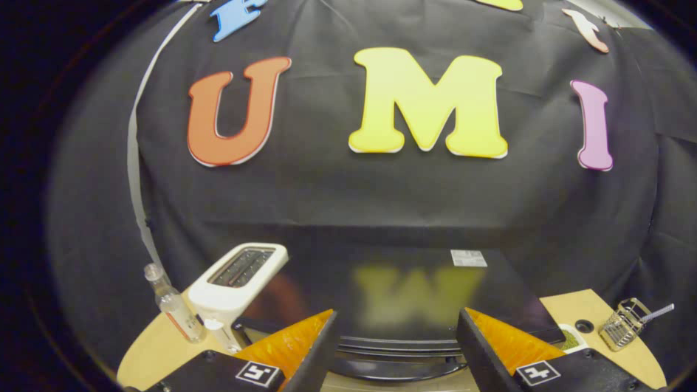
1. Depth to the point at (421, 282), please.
~25.1 centimeters.
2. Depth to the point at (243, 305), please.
~25.5 centimeters.
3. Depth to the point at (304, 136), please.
~51.4 centimeters.
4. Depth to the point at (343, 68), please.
~48.3 centimeters.
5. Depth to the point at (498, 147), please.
~44.6 centimeters.
